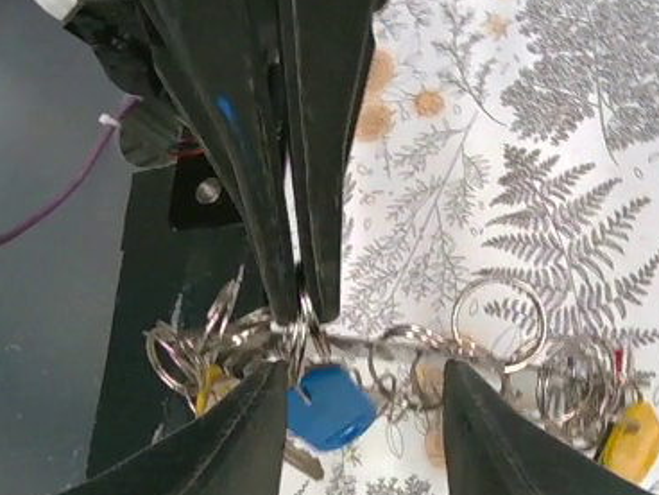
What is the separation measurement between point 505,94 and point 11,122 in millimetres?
444

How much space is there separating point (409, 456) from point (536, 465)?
29.5 centimetres

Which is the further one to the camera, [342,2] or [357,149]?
[357,149]

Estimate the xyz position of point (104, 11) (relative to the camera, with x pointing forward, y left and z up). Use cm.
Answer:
(39.8, 12.2, 12.8)

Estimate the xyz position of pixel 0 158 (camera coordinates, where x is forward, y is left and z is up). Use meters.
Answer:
(0.631, 0.285, 0.076)

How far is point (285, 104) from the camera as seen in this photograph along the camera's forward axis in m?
0.137

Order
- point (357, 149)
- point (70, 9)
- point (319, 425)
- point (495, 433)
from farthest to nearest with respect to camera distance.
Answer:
point (357, 149) > point (70, 9) > point (319, 425) > point (495, 433)

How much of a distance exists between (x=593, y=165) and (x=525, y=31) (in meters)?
0.110

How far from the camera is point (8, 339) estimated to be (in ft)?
1.757

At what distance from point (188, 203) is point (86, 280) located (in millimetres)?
98

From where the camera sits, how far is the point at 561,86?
0.420 m

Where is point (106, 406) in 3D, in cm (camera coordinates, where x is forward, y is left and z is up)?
(46.9, 14.7, -10.5)

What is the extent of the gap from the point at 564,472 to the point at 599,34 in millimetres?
396

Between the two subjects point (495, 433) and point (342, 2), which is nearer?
point (495, 433)

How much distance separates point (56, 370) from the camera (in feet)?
1.648

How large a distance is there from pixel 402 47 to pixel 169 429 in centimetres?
29.4

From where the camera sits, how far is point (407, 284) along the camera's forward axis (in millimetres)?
410

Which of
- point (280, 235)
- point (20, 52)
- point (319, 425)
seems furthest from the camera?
point (20, 52)

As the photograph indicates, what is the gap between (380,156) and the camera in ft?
1.493

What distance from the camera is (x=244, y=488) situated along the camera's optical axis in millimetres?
97

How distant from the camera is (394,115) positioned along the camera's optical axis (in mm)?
463

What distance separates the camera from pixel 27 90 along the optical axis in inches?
25.70

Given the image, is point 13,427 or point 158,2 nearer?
point 158,2
